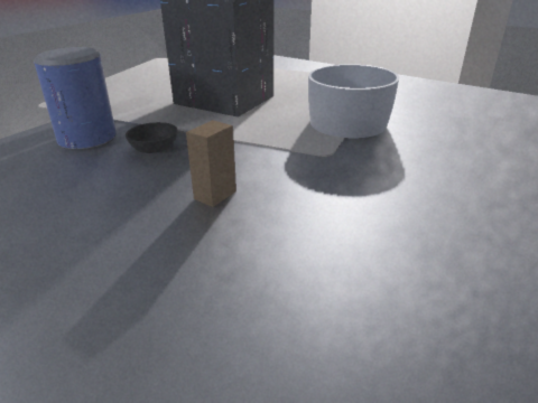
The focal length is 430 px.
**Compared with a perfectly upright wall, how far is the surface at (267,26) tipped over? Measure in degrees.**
0°

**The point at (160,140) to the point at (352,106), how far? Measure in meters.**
0.230 m

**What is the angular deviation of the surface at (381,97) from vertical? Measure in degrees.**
2°

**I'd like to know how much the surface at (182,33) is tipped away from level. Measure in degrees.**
90°

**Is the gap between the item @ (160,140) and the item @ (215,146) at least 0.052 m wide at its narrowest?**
yes

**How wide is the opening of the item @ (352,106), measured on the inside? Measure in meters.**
0.106 m

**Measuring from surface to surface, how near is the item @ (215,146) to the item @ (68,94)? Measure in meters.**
0.182 m

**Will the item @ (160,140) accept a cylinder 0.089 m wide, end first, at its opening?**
no

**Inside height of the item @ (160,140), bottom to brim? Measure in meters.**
0.016 m

